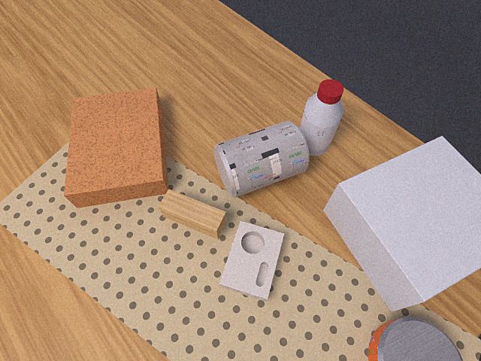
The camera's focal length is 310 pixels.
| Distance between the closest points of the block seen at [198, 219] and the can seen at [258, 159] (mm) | 25 mm |
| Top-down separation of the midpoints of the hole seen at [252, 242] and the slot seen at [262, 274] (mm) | 39 mm |
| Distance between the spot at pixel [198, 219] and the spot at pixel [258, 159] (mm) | 105 mm |
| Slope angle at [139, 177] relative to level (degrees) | 0° |
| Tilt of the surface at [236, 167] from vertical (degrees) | 60° |
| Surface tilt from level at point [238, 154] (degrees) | 8° |
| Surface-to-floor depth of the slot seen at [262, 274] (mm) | 9 mm |
